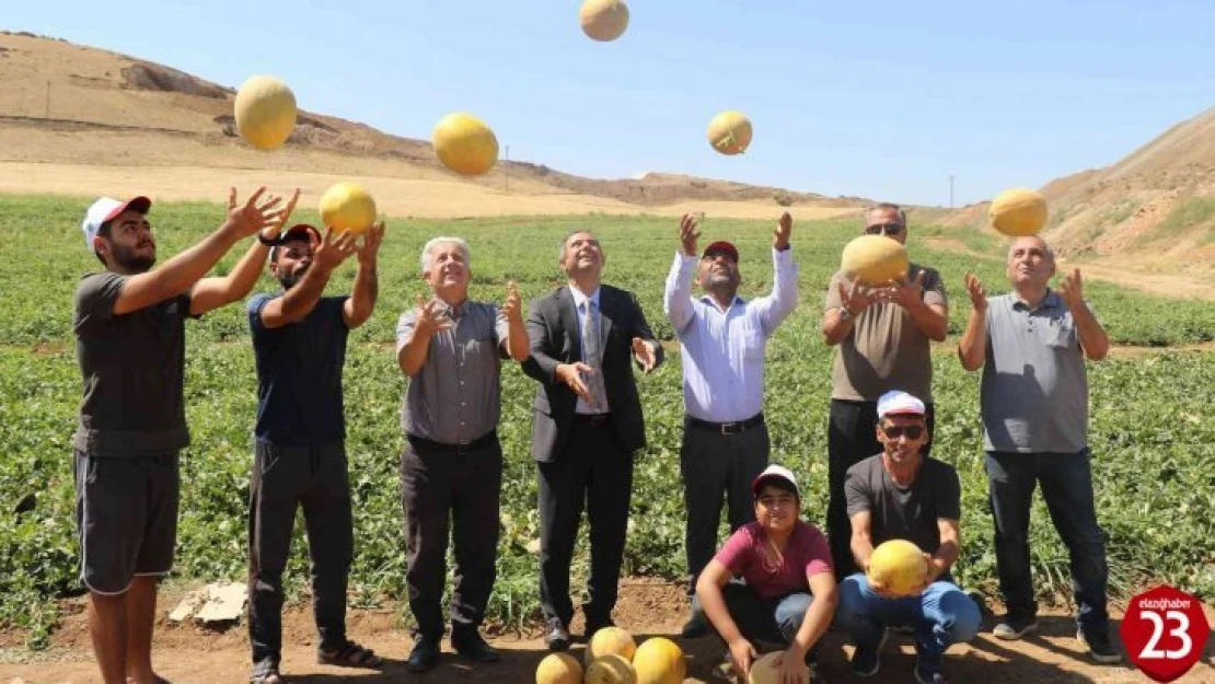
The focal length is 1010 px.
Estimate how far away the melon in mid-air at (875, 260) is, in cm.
515.6
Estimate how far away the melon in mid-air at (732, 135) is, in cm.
618.4
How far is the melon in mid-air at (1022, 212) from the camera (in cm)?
576.6
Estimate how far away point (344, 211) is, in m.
4.891
